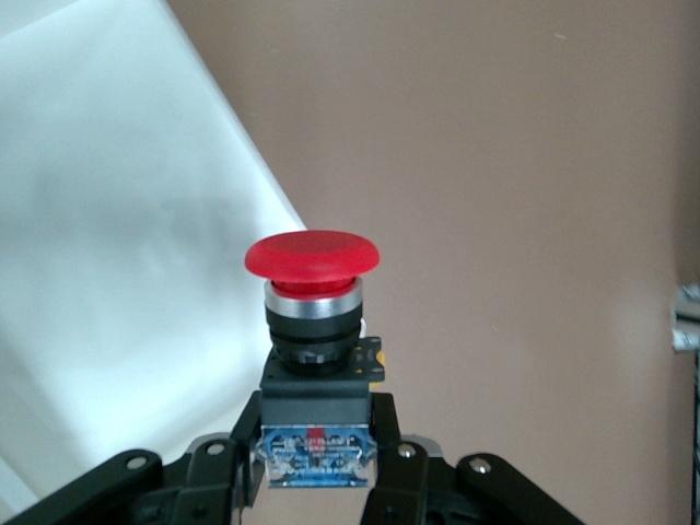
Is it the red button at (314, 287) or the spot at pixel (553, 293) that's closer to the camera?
the red button at (314, 287)
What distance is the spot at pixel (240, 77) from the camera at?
about 39.0 cm
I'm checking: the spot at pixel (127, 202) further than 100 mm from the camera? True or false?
true
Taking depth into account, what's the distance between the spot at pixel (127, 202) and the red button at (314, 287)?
about 21.3 cm
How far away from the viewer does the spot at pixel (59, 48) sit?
about 25.5 cm
